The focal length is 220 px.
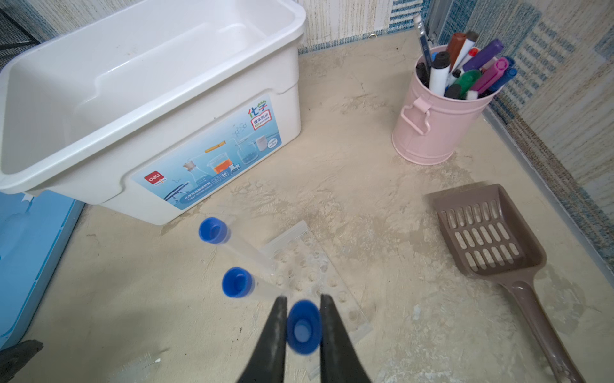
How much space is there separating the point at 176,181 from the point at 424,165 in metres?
0.35

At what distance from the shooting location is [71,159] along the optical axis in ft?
0.59

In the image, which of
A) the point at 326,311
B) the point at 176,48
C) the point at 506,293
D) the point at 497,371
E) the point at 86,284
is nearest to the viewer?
the point at 326,311

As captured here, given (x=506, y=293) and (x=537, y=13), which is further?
(x=537, y=13)

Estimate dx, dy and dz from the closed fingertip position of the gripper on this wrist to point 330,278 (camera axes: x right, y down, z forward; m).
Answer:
(0.034, 0.055, 0.178)

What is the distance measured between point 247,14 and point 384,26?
13.32 inches

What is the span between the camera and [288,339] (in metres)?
0.08

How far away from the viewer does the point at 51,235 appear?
0.35m

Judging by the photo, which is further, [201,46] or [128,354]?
[201,46]

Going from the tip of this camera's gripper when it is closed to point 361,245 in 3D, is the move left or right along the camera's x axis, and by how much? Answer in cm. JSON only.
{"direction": "right", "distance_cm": 7.7}

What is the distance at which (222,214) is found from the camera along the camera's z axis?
1.094ft

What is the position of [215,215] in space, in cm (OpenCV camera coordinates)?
(-13.5, 3.8, 33.3)

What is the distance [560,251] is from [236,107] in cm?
41.5

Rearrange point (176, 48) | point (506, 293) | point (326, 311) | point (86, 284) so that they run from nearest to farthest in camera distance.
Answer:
point (326, 311) → point (506, 293) → point (86, 284) → point (176, 48)

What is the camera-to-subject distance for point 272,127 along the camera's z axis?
0.32 metres

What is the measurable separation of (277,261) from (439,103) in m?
0.26

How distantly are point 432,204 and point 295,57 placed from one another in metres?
0.26

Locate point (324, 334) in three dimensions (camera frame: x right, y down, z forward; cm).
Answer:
(0.7, 4.7, 7.4)

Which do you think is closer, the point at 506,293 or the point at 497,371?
the point at 497,371

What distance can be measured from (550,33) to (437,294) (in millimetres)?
374

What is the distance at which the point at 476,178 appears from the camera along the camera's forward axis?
308mm

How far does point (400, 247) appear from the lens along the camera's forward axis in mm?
279

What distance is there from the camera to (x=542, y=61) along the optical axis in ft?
1.04

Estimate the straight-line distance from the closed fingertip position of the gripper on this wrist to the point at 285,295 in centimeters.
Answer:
19.1

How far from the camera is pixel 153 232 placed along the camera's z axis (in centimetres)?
33.4

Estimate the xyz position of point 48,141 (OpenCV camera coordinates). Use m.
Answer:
(-0.290, -0.050, 0.244)

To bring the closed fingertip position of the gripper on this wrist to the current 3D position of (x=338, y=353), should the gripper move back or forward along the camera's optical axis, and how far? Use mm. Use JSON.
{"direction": "back", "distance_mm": 31}
